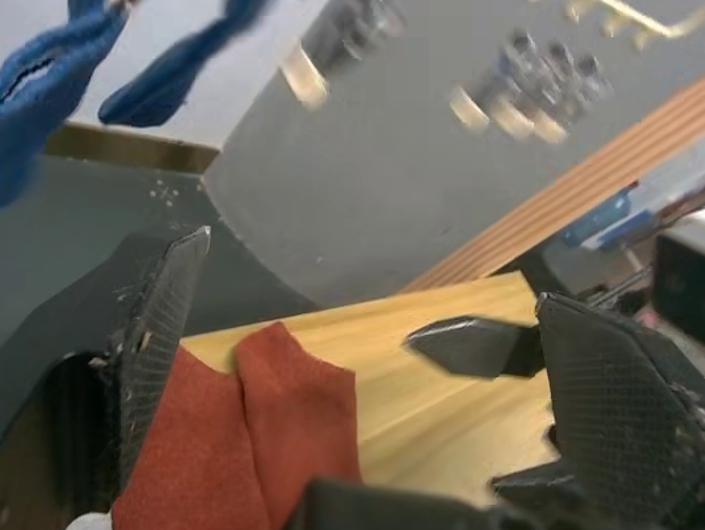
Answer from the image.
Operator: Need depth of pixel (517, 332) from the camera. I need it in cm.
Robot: approximately 21.8 centimeters
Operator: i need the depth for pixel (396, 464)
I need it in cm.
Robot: approximately 37.0 centimeters
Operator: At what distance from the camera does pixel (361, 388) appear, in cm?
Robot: approximately 39.6 centimeters
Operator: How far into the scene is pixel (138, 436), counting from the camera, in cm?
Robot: approximately 7.4 centimeters
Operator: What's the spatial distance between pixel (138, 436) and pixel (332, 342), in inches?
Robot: approximately 13.3 inches
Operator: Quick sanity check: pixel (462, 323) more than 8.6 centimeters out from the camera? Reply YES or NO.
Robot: YES
